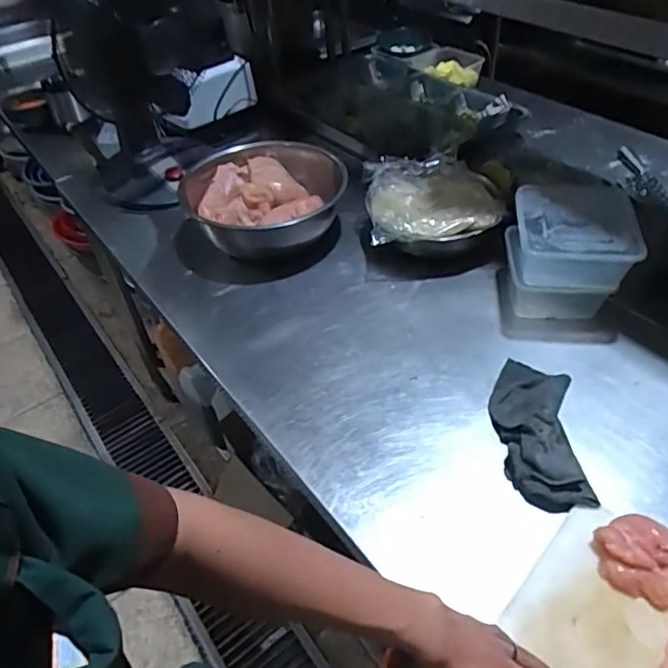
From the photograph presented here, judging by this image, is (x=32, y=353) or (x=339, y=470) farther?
(x=32, y=353)

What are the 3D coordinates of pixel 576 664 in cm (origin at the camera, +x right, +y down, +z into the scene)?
(24.5, 33.4, 55.5)

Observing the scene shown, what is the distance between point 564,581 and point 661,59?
91.16 inches

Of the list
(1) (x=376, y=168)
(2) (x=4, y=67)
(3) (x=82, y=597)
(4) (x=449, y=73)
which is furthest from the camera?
(2) (x=4, y=67)

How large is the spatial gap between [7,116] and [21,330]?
106.5 cm

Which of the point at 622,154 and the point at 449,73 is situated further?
the point at 449,73

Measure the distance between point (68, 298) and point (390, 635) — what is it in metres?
2.29

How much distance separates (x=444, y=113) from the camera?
1.44 meters

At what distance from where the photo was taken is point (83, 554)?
29.0cm

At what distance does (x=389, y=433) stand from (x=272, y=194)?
0.59 m

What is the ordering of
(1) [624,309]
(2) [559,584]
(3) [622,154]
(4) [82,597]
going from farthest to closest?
(3) [622,154] > (1) [624,309] > (2) [559,584] > (4) [82,597]

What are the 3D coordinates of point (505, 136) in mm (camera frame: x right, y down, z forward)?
(415, -477, 1326)

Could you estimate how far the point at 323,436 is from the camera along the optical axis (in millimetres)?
777

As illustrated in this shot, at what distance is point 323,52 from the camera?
1.84 m

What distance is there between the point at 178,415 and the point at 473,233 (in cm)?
128.0

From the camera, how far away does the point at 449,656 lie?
45.6cm

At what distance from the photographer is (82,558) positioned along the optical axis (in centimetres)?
29.0

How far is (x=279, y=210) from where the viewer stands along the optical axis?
3.643 ft

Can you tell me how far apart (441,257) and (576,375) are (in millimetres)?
325

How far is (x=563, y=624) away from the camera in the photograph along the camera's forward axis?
0.58 meters

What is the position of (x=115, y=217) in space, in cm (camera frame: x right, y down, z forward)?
(-47.9, -25.6, 120.5)

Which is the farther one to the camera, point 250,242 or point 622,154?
point 622,154

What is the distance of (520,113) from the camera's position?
1.34 meters
